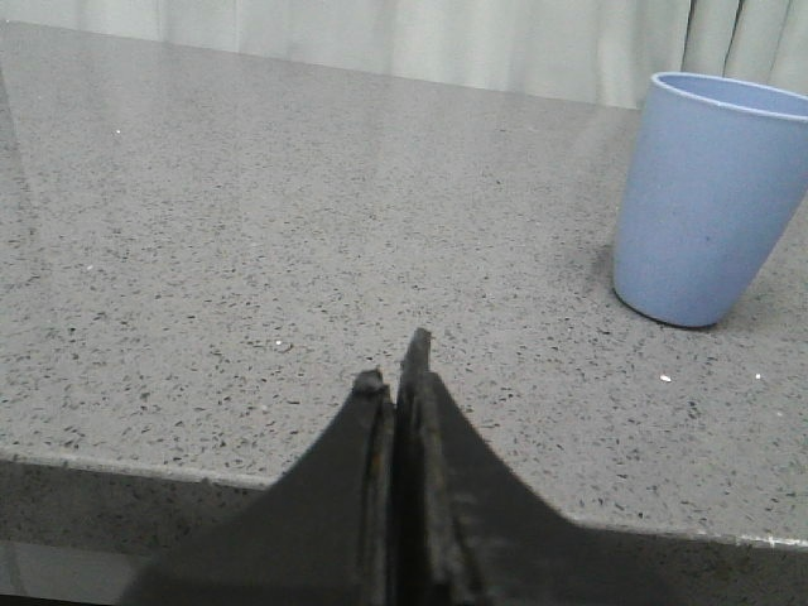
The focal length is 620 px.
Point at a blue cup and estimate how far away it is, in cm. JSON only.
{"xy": [710, 195], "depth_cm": 25.9}
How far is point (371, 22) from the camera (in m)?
0.72
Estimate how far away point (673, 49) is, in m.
0.72
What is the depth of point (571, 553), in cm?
6.4
